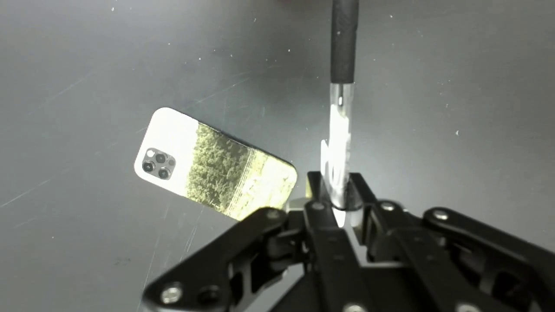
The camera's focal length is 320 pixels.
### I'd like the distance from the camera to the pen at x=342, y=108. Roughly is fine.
14 centimetres

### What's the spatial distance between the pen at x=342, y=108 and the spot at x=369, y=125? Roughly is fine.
17 centimetres

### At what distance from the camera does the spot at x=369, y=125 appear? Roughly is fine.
31 centimetres

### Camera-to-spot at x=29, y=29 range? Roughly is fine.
29 centimetres

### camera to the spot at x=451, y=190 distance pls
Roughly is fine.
32 centimetres

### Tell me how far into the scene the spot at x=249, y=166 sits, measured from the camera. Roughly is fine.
31 centimetres

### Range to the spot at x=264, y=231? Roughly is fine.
11 centimetres

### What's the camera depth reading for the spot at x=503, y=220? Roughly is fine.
33 centimetres

